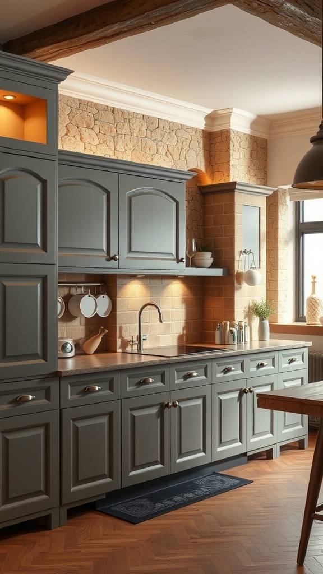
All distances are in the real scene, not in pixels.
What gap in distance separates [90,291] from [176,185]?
1141 mm

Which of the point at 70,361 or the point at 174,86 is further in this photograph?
the point at 174,86

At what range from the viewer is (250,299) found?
6066 millimetres

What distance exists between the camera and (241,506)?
4.30 meters

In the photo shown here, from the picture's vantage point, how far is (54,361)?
387 cm

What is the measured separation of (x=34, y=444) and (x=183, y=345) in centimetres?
224

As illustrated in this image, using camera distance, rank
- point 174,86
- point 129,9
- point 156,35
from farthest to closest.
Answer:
1. point 174,86
2. point 156,35
3. point 129,9

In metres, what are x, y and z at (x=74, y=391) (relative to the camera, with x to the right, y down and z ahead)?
(-0.54, 0.65, 3.98)

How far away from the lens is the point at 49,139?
3.87 metres

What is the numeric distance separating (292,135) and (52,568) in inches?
183

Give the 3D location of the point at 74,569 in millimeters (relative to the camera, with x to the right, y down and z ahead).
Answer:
(-455, 1472, 3342)

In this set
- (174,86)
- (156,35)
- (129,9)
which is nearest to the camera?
(129,9)

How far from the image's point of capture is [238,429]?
17.0 ft

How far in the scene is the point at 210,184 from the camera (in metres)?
6.12

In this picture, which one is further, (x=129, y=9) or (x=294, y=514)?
(x=294, y=514)

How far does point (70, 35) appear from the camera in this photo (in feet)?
12.4

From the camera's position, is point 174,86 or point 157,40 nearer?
point 157,40

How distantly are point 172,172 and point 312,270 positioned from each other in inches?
89.6

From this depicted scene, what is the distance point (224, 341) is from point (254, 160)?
74.9 inches

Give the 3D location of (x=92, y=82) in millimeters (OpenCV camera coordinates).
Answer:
(-528, -1559, 4891)

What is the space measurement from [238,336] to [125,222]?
1602mm

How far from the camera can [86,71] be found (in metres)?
4.80

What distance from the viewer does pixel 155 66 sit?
4746 millimetres
